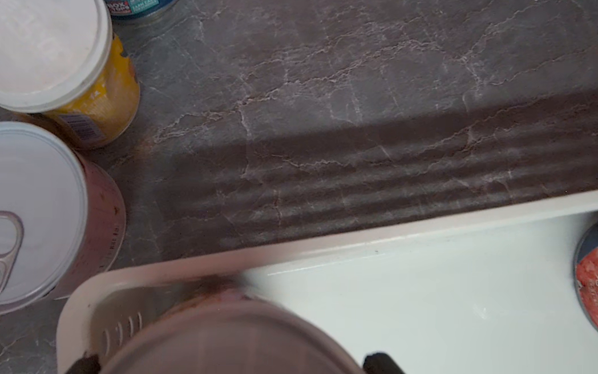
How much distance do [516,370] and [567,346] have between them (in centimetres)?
3.1

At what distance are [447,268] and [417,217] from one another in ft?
0.094

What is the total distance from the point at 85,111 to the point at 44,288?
76 millimetres

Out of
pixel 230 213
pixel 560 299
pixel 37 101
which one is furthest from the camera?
pixel 560 299

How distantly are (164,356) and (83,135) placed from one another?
15.7 cm

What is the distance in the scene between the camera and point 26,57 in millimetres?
141

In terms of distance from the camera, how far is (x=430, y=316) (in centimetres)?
22.9

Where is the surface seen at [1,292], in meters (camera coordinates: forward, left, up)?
(0.139, 0.119, -0.040)

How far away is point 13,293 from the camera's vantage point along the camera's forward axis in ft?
0.460

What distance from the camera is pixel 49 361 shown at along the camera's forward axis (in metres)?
0.190

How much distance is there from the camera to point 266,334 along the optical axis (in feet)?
0.260

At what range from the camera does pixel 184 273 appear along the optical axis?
5.26 inches

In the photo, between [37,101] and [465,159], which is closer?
[37,101]

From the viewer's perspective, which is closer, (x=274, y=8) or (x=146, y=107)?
(x=146, y=107)

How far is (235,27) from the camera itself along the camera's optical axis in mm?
239

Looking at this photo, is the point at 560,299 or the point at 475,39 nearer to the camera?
the point at 560,299

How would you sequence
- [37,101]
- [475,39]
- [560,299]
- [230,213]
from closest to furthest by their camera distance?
[37,101], [230,213], [560,299], [475,39]

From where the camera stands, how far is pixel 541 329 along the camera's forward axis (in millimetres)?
239

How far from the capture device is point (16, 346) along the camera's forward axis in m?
0.188

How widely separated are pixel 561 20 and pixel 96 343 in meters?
0.323

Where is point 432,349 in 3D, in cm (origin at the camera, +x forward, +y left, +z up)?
(22.6, -6.7, -8.0)

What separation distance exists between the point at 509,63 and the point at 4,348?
1.104 feet

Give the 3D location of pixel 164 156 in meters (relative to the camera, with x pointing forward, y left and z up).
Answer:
(0.218, 0.080, 0.017)
